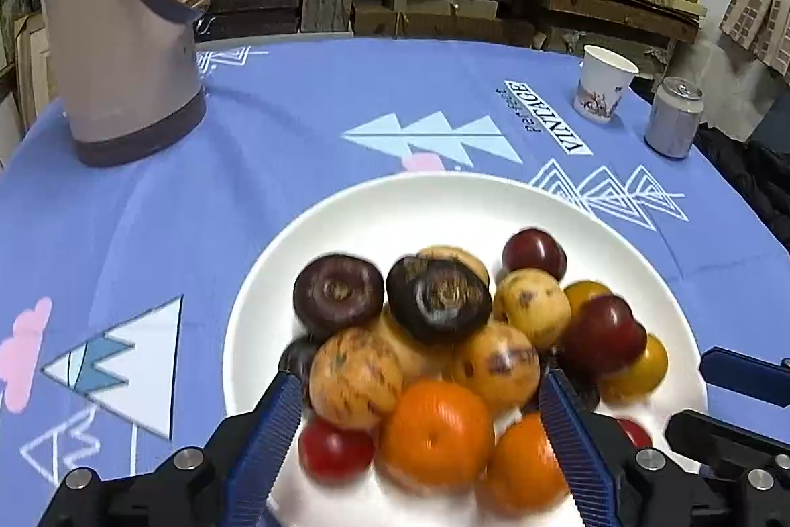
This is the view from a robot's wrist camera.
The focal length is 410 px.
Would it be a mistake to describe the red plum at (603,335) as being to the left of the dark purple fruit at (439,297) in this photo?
yes
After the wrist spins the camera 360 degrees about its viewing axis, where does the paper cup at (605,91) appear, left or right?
right
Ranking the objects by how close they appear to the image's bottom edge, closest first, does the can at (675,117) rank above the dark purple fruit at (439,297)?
no
